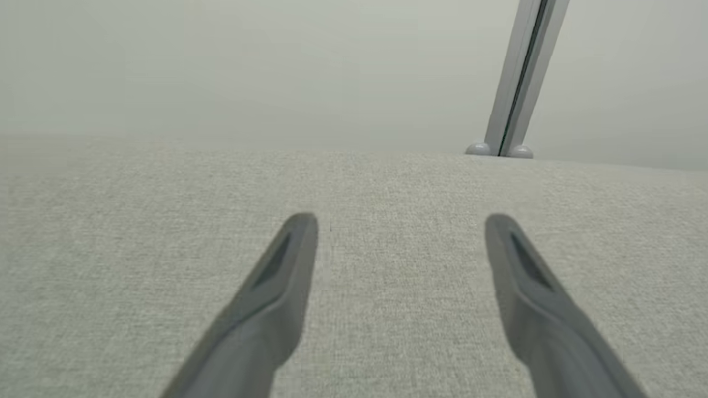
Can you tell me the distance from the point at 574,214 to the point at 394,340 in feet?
0.559

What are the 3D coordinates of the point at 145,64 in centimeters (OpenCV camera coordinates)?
(-27.3, -17.8, 62.9)

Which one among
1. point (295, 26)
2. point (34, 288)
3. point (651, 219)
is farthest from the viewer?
point (295, 26)

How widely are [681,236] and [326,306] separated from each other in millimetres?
240

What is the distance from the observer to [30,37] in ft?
2.011

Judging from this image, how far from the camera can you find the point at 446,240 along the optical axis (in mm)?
259

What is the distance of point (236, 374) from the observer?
0.070m

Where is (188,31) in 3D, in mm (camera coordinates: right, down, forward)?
(-209, -214, 602)

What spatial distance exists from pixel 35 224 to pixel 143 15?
42.3cm

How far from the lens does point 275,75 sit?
2.069 feet

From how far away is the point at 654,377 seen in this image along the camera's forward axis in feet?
0.593

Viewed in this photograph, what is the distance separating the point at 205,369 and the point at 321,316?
0.141m

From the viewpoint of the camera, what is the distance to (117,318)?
0.672 feet

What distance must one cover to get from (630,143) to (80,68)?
811 millimetres

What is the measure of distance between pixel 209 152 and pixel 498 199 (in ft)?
0.702

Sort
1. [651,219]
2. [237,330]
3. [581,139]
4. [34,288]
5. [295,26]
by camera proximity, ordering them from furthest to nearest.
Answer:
1. [581,139]
2. [295,26]
3. [651,219]
4. [34,288]
5. [237,330]

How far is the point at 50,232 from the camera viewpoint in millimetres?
255

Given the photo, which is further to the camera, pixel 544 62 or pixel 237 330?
pixel 544 62

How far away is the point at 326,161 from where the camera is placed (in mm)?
344

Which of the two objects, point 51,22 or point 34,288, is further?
point 51,22

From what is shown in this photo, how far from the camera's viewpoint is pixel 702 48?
0.586 meters

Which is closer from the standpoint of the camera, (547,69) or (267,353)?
(267,353)

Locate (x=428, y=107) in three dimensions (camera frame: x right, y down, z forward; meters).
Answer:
(0.109, -0.134, 0.650)
